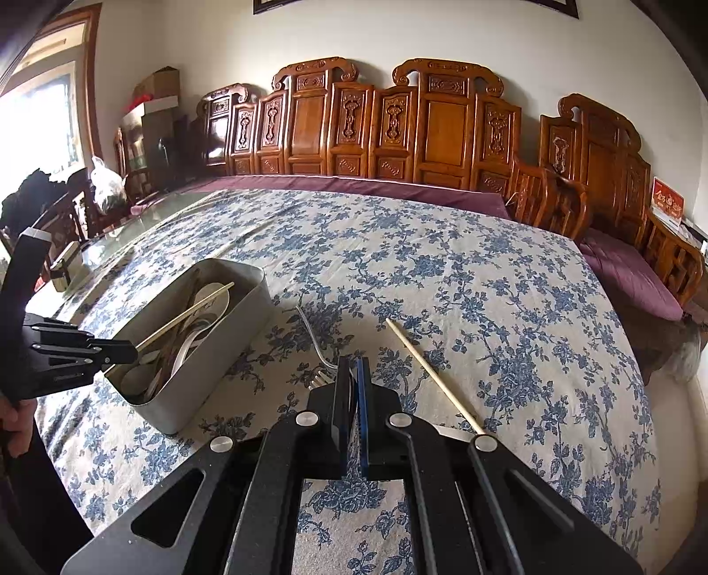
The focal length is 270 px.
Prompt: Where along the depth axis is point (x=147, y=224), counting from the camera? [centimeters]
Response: 64.1

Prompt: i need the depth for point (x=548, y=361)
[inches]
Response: 9.7

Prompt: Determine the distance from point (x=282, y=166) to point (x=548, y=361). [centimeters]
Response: 151.0

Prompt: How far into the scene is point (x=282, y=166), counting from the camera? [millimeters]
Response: 1362

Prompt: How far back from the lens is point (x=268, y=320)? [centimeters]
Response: 31.1

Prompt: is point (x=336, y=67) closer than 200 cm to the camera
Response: yes

